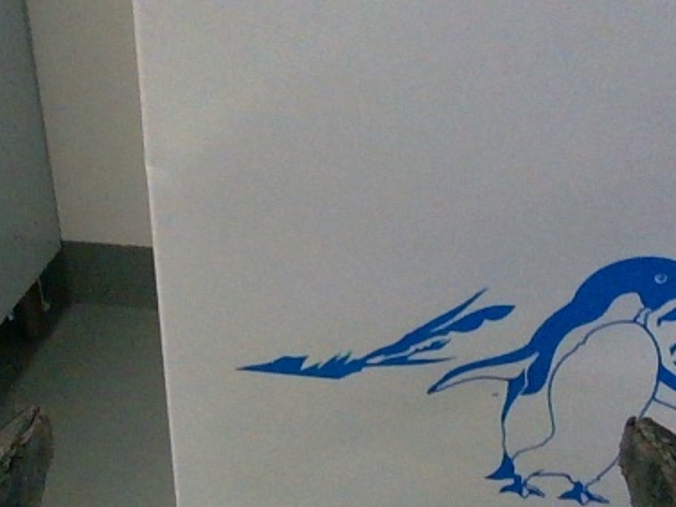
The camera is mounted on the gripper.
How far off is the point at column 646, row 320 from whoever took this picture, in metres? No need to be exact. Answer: 0.29
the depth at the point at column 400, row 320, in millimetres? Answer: 296
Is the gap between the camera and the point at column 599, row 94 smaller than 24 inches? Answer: Yes.
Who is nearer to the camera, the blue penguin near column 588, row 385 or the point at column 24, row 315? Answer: blue penguin near column 588, row 385
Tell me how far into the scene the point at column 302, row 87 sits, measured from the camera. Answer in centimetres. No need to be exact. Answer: 25
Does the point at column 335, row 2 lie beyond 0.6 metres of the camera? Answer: No.
